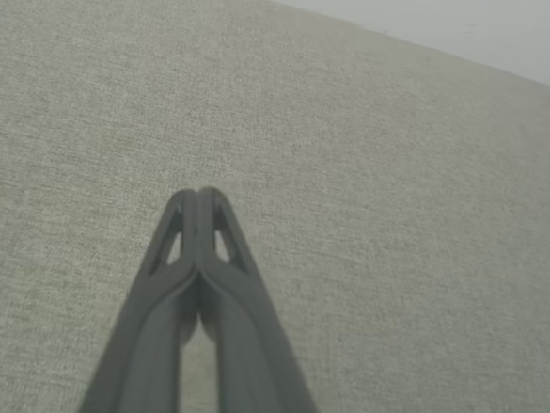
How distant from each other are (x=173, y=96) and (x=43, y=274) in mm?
131

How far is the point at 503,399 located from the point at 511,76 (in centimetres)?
36.6

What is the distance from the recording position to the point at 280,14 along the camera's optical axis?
1.327 ft

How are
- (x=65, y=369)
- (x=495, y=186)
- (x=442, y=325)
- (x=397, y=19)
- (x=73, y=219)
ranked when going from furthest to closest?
(x=397, y=19), (x=495, y=186), (x=442, y=325), (x=73, y=219), (x=65, y=369)

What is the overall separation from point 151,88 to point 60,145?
0.07 metres

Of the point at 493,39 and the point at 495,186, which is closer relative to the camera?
the point at 495,186

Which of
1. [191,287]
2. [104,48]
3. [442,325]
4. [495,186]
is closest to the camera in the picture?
[191,287]

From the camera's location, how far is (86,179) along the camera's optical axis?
0.645 feet

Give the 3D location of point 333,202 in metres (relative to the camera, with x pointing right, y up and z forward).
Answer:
(0.029, 0.003, 0.244)

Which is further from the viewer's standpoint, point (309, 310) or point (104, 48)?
point (104, 48)

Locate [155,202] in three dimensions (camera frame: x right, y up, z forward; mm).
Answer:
(-54, 2, 202)

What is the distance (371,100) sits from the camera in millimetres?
330

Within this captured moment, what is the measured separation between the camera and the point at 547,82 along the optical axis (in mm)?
724

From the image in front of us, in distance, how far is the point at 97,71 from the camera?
24.8 centimetres

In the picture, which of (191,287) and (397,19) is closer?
(191,287)

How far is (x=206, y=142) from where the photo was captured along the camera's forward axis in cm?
23.9

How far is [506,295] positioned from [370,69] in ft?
0.66

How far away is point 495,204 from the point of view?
0.958ft

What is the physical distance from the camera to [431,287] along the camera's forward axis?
231 millimetres

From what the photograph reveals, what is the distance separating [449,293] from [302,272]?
7.6cm

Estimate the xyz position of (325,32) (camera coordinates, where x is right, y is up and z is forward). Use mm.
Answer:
(44, 155, 405)

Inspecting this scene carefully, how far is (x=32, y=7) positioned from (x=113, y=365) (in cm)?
29.2

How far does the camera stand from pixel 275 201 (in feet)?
0.75
